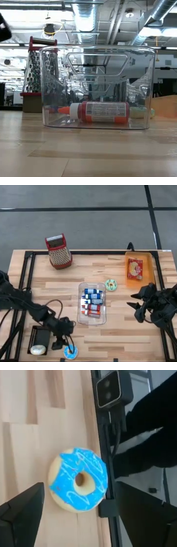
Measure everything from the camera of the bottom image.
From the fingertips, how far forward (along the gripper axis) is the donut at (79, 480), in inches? roughly 3.6 inches
